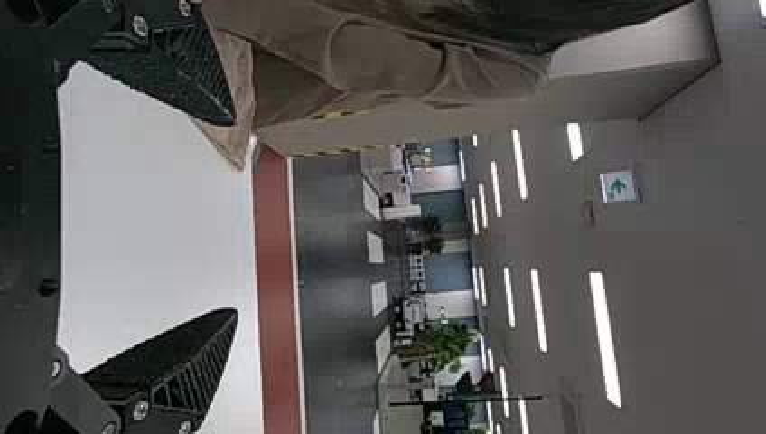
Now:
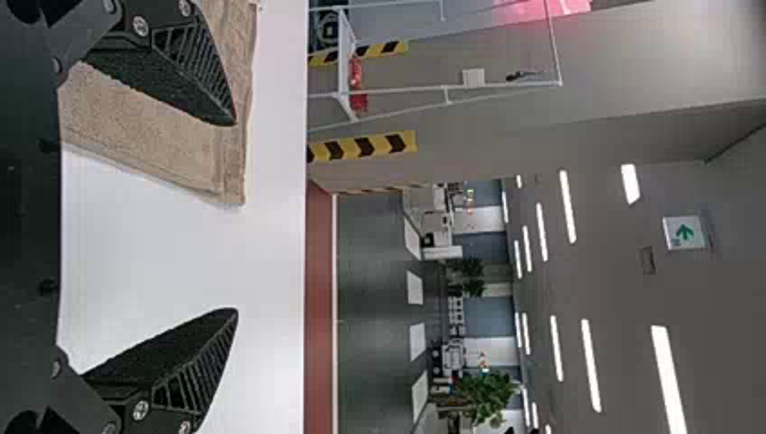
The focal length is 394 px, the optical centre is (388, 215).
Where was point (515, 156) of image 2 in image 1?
[469, 115]
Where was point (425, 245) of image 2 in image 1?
[384, 205]
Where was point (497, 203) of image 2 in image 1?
[454, 162]
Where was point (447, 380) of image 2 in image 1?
[409, 333]
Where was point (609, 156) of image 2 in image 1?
[556, 115]
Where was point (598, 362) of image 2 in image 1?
[545, 308]
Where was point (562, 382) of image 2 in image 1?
[514, 328]
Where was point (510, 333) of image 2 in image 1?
[467, 286]
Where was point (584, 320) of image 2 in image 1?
[533, 271]
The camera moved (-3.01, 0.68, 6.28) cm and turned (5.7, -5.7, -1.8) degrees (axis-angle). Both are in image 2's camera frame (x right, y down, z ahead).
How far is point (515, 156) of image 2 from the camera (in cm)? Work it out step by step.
Match in image 1: (469, 115)
Lens distortion: small
With the camera's turn undone = (469, 115) rotated by (-5.7, 5.7, 1.8) degrees = (511, 157)
Disparity in x = 511 - 515 = -4 px, too small to triangulate
Depth by eye ≈ 249.1 cm
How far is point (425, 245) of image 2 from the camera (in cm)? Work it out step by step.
Match in image 1: (384, 205)
Lens distortion: small
With the camera's turn undone = (384, 205) rotated by (-5.7, 5.7, 1.8) degrees = (423, 245)
Disparity in x = 423 - 425 = -2 px, too small to triangulate
Depth by eye ≈ 932.8 cm
